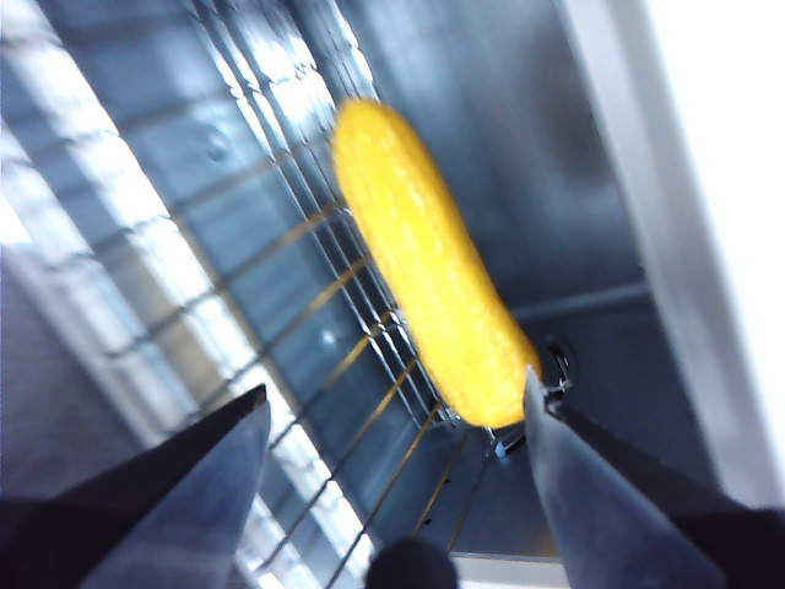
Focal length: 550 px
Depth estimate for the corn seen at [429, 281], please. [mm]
Estimated at 201 millimeters.
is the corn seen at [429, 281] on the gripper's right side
Yes.
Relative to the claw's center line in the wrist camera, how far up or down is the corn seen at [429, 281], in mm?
Should be 4 millimeters up.
